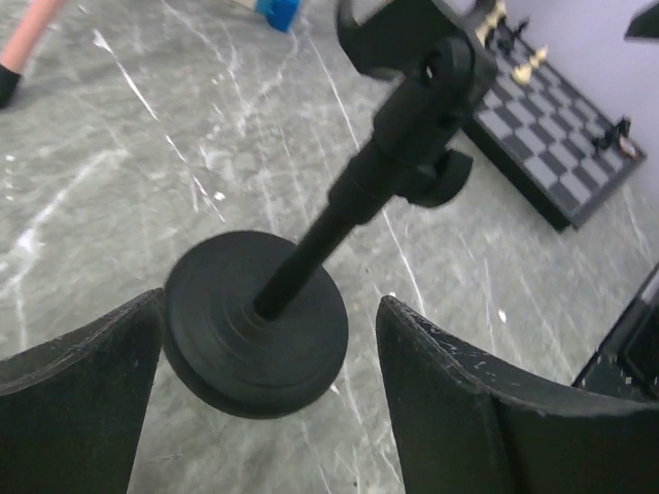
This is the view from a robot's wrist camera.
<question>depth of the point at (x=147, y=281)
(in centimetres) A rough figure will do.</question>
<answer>About 25 centimetres.</answer>
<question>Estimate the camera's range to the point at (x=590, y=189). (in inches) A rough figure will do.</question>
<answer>I'd estimate 21 inches.</answer>
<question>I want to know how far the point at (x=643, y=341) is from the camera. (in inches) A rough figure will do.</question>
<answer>Roughly 17 inches from the viewpoint.</answer>
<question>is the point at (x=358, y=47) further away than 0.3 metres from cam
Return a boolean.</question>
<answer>false</answer>
